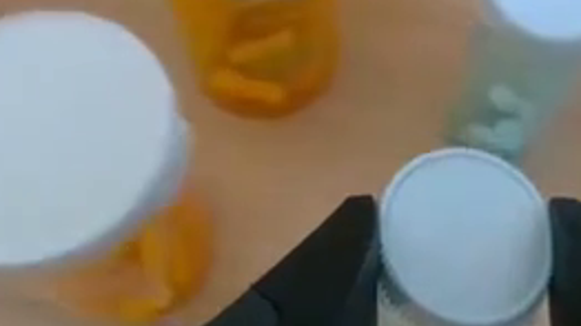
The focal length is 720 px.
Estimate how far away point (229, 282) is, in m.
0.172
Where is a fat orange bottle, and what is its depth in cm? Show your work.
Position in the image: (43, 185)
Edge pixels: (17, 274), (115, 22)
Span in pixels = sqrt((115 - 17)^2 + (274 - 22)^2) = 270 px
Physical span ≈ 4.4 cm
Distance from the camera = focal length * physical span / span in pixels = 720 * 4.4 / 270 = 11.7 cm
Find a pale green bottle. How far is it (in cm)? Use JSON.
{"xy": [460, 249], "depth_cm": 9.9}
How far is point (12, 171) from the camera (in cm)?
11.1
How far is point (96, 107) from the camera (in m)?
0.117
